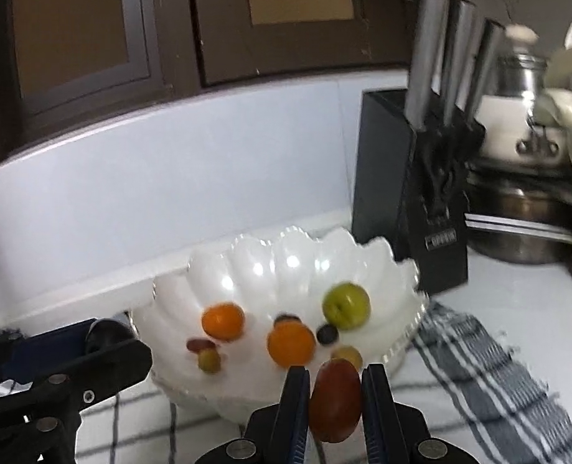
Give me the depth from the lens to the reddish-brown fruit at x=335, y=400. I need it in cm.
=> It's roughly 10.8 cm from the lens.
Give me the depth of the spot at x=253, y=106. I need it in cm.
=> It's roughly 48.0 cm from the lens.
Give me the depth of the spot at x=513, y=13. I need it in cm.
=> It's roughly 42.9 cm from the lens.
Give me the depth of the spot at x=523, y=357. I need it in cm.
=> It's roughly 29.5 cm from the lens.
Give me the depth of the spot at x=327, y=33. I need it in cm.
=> It's roughly 53.7 cm from the lens.
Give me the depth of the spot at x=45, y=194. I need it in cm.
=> It's roughly 43.2 cm from the lens.
